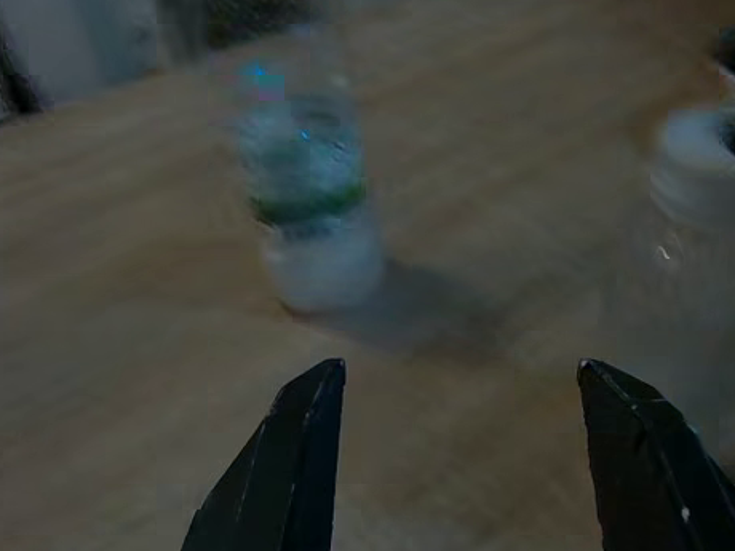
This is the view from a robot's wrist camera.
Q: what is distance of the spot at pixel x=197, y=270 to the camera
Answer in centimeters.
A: Close to 39.0 cm.
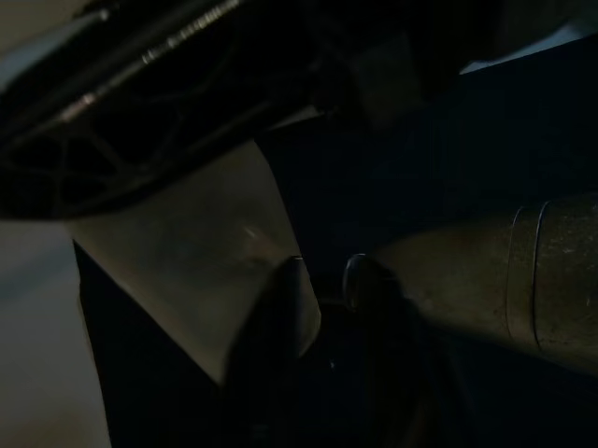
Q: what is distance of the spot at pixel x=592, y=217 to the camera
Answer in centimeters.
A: Close to 16.9 cm.
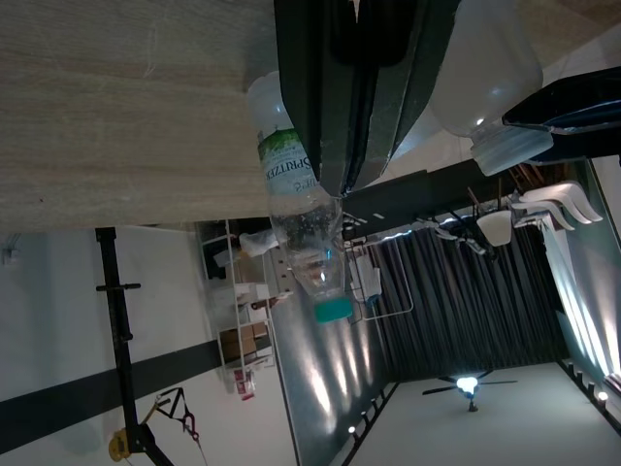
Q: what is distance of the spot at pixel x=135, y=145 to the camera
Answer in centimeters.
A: Close to 38.0 cm.
